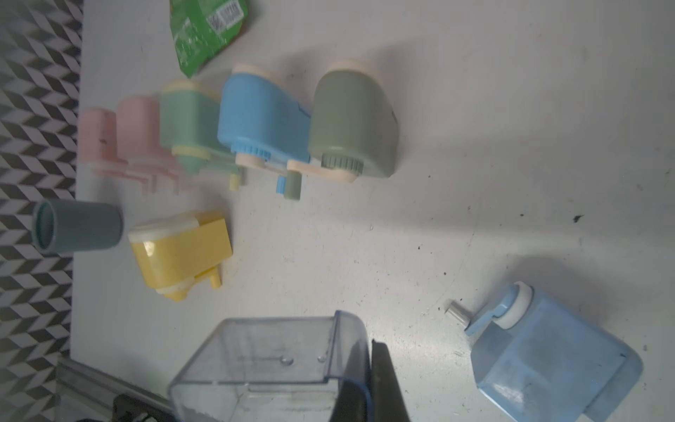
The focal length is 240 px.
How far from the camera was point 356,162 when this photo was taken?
0.185 m

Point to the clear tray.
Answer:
[263, 365]

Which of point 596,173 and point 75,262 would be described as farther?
point 75,262

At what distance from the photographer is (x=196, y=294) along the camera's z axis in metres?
0.325

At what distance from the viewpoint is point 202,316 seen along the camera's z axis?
12.58 inches

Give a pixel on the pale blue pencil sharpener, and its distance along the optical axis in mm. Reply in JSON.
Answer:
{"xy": [547, 358], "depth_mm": 147}

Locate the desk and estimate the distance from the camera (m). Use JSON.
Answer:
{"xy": [475, 146], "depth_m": 0.211}

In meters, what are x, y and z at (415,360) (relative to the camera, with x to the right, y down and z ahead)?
(0.062, 0.125, 0.222)

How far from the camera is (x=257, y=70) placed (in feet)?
0.690

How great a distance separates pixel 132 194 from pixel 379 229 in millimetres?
412

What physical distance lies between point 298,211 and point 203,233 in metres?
0.111

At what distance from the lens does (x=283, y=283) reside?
0.275 metres

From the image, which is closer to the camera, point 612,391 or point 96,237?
point 612,391

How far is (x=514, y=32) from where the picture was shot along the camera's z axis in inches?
8.06

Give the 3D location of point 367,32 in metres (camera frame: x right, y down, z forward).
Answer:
(0.020, -0.183, 0.250)

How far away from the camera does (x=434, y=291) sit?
218 mm

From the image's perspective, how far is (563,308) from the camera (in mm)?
148

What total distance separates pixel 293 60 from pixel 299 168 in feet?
0.555

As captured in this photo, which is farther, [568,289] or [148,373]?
[148,373]

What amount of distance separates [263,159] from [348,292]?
15.1cm
